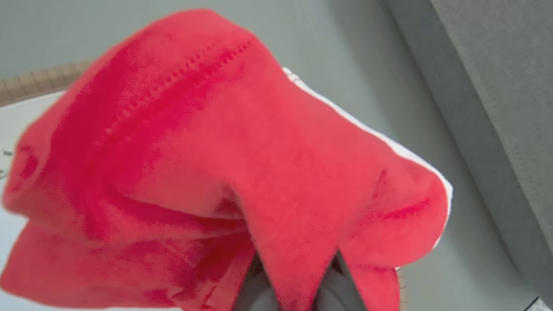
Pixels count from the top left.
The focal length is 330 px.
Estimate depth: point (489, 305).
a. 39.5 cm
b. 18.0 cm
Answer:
a.
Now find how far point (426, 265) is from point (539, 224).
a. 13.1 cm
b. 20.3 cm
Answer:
a.
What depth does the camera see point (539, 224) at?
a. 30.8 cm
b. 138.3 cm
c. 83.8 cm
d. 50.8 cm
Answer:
a.
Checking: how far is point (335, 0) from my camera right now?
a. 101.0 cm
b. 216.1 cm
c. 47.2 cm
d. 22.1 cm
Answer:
c.
